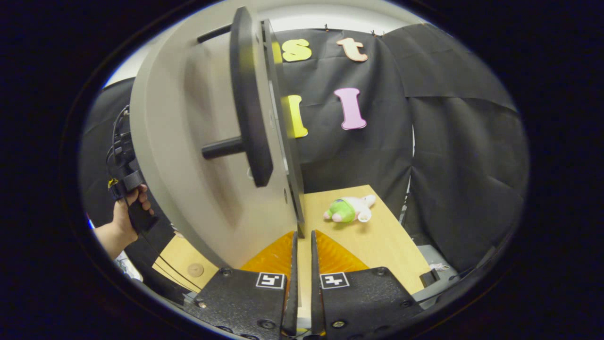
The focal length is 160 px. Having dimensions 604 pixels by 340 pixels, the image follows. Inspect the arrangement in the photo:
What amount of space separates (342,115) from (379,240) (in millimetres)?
789

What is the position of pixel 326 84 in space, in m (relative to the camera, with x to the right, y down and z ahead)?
(0.146, -0.619, 0.786)

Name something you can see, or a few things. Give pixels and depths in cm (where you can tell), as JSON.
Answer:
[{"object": "open cabinet door", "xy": [189, 156]}, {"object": "table", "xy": [377, 241], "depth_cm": 49.0}, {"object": "small round coaster", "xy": [194, 269], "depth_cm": 40.1}]

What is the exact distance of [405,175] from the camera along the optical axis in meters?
1.037

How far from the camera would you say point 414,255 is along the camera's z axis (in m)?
0.366

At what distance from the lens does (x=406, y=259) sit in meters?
0.365

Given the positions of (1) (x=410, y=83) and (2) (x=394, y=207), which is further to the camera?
(2) (x=394, y=207)

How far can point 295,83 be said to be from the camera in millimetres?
775

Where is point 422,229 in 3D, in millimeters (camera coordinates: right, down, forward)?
(1096, 578, 1000)

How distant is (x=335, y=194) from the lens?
880mm

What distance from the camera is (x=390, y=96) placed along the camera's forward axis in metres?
0.800

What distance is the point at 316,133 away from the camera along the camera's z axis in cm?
89.3

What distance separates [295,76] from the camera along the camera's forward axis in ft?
2.488

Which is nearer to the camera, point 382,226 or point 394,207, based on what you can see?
point 382,226

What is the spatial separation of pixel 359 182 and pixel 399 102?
28.71 inches

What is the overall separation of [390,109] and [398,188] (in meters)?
0.705

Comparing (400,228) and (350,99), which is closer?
(400,228)

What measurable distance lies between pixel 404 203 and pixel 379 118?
0.883 metres
